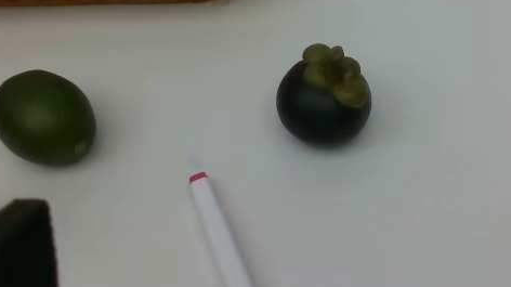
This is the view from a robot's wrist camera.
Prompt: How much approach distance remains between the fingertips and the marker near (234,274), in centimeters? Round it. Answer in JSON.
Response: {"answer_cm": 20}

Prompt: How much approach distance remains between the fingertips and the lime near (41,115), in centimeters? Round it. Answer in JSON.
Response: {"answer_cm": 26}

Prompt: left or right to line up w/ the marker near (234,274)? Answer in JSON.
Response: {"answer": "left"}

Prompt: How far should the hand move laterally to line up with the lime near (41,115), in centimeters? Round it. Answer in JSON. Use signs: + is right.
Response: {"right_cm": -15}

